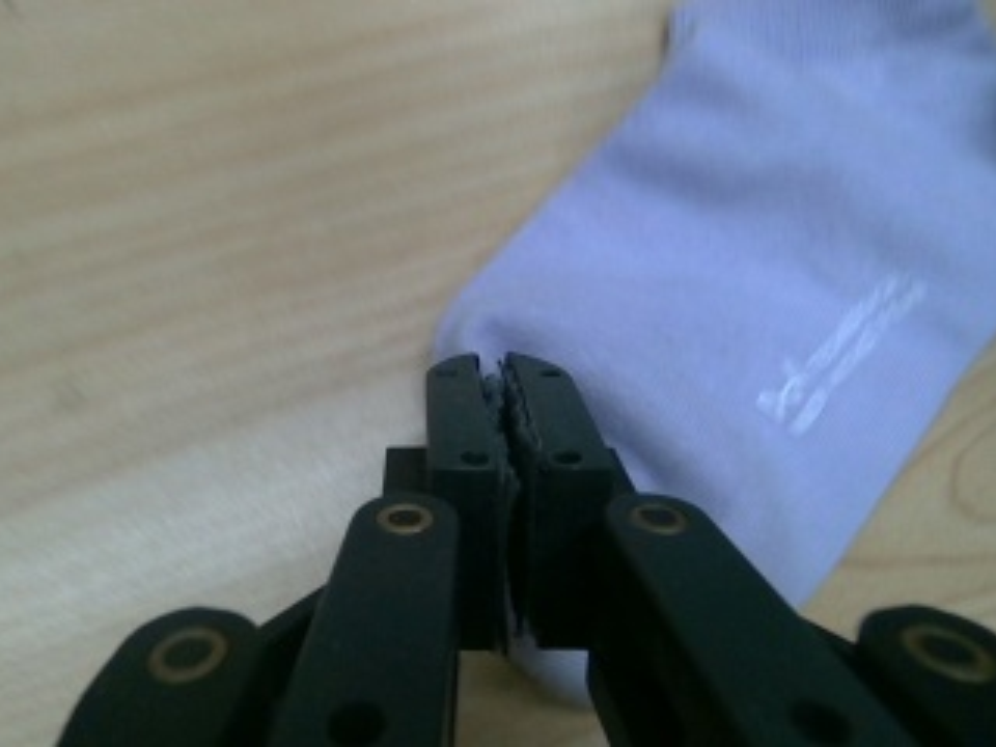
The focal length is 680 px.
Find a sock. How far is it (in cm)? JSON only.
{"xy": [779, 259], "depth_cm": 11.8}
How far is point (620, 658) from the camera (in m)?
0.068
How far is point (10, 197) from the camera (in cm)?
13.1
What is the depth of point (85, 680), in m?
0.103
